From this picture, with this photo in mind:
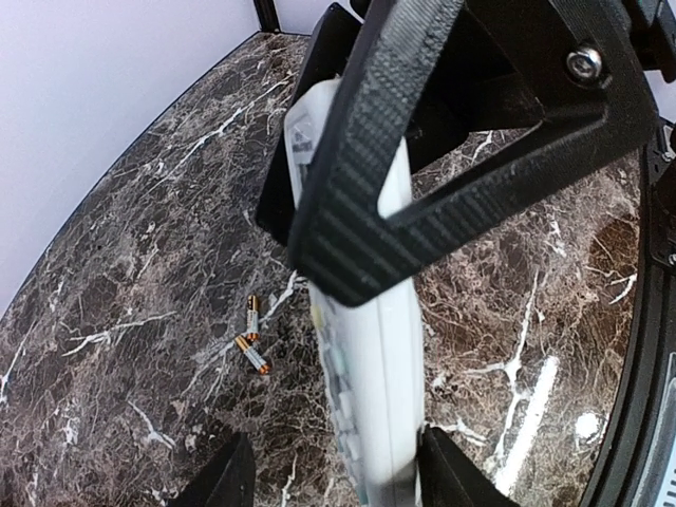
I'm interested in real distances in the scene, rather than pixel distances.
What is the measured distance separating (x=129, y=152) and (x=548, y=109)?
0.580 m

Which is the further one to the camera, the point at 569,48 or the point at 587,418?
the point at 587,418

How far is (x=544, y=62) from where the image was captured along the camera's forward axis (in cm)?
5.3

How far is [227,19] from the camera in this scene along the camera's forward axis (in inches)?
23.38

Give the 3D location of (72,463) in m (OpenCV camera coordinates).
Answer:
(-0.275, 0.223, 0.275)

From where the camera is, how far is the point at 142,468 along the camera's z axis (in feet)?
0.887

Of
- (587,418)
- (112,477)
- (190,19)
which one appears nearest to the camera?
(587,418)

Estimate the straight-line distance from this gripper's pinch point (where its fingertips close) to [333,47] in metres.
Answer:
0.127

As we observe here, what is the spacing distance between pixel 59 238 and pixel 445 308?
52.2 cm

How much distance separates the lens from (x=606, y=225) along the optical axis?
32.2 centimetres

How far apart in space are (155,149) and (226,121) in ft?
0.382

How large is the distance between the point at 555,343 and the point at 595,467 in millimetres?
122

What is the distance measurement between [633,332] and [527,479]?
0.178 meters

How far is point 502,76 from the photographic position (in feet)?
0.299

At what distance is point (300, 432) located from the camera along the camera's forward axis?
0.906 ft

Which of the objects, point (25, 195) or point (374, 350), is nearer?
point (374, 350)

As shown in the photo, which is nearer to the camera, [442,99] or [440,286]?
[442,99]

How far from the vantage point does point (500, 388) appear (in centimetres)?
26.8

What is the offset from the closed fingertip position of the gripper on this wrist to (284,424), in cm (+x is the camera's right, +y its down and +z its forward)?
(-4.0, 8.8, 18.9)

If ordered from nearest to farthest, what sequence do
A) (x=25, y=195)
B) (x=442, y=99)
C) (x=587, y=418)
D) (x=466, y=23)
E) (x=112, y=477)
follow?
(x=466, y=23) → (x=442, y=99) → (x=587, y=418) → (x=112, y=477) → (x=25, y=195)

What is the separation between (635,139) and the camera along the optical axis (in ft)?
0.163

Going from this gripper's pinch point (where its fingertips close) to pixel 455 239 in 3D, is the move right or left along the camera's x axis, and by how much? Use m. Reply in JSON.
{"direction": "right", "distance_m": 0.018}

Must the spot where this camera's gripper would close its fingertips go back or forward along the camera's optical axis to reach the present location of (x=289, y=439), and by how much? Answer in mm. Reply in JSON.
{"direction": "forward", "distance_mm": 181}

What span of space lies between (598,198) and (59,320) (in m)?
0.670

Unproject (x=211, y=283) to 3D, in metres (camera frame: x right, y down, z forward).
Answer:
(-0.120, 0.029, 0.357)

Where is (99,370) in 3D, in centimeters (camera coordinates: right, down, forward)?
(-24.8, 12.5, 32.5)

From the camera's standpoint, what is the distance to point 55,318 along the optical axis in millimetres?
365
